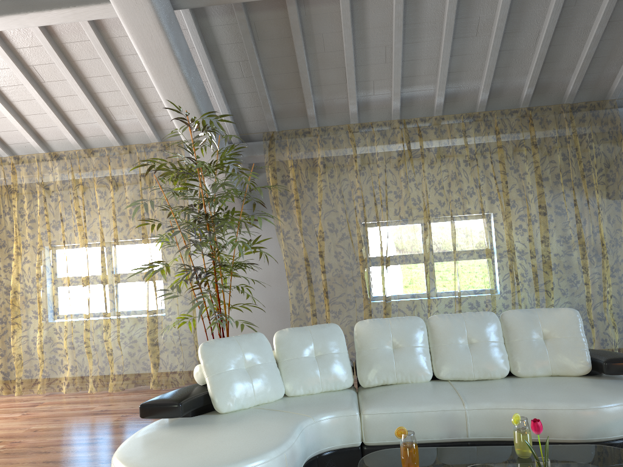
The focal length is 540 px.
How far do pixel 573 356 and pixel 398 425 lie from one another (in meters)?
1.21

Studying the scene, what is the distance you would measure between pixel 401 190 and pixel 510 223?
16.1 feet

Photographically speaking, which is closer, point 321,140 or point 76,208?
point 321,140

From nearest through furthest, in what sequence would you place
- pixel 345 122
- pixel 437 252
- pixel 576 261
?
1. pixel 345 122
2. pixel 576 261
3. pixel 437 252

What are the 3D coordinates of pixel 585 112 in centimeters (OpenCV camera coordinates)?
(526, -232, 1036)

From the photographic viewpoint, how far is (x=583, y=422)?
2819 mm

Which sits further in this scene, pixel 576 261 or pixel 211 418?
pixel 576 261

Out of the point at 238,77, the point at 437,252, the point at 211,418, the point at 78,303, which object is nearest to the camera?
the point at 211,418

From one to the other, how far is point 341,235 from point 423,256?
1.78 m

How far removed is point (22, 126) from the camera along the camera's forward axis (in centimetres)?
553

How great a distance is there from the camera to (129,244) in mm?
13481

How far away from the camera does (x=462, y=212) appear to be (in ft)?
35.8

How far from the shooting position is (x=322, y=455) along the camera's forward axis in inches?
116

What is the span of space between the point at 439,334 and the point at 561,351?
0.74m

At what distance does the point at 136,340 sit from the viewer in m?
13.1

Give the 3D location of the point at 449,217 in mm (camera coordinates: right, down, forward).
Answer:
(2820, -317, 11039)

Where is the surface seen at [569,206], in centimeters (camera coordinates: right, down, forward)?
(501, -52, 1046)

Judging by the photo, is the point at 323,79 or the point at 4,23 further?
the point at 323,79

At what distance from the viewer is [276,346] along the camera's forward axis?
3.48 metres

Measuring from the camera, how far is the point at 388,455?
248 cm

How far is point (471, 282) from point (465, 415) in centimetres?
803

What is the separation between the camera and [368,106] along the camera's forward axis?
547 centimetres

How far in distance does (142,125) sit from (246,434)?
3.84 m
